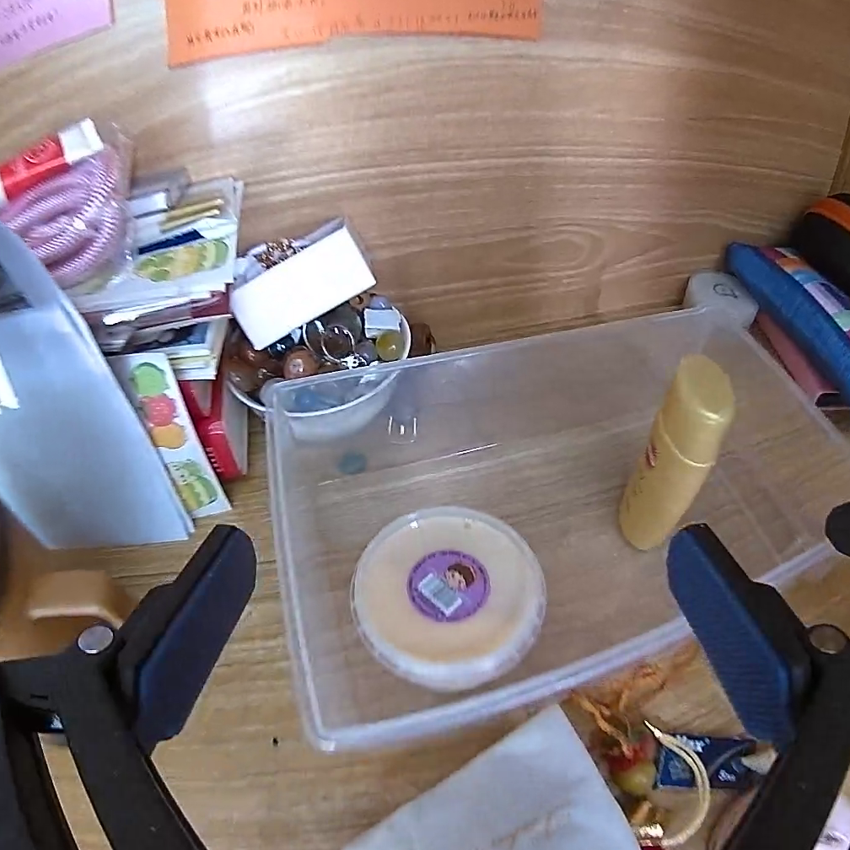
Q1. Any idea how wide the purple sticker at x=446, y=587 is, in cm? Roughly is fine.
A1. 3 centimetres

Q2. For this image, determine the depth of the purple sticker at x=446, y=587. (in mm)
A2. 170 millimetres

